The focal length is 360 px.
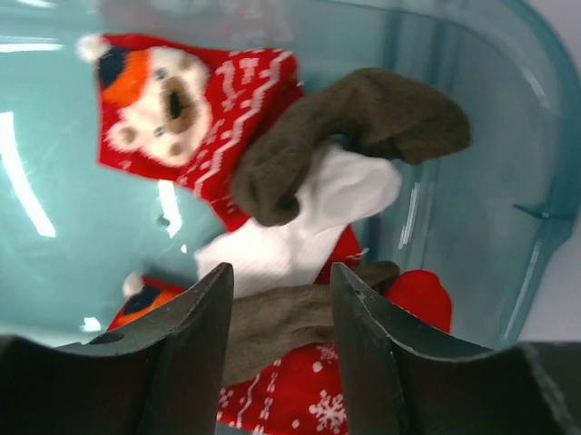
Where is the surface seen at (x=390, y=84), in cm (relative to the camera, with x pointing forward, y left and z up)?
(15.2, -4.3, 5.8)

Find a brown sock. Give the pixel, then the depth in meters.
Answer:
[363,118], 0.159 meters

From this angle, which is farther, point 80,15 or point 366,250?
point 366,250

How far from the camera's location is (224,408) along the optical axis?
0.212 m

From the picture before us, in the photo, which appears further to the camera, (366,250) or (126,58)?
(366,250)

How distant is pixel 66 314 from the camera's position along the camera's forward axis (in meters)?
0.242

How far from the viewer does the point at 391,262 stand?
0.225m

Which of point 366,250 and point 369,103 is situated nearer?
point 369,103

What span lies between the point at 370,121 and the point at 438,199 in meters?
0.077

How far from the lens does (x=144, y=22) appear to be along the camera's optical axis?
17.3 centimetres

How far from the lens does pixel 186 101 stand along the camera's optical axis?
17.6cm

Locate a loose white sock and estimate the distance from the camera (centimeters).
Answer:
(318, 217), 17.9 centimeters

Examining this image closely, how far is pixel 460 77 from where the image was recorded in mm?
188

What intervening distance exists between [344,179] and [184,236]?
11.1 centimetres

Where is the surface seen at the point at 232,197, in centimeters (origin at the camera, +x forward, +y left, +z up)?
(16.6, 2.7, 1.1)

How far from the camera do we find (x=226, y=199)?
177 millimetres

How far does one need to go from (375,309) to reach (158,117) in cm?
14.4

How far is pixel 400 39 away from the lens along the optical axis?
0.184 meters
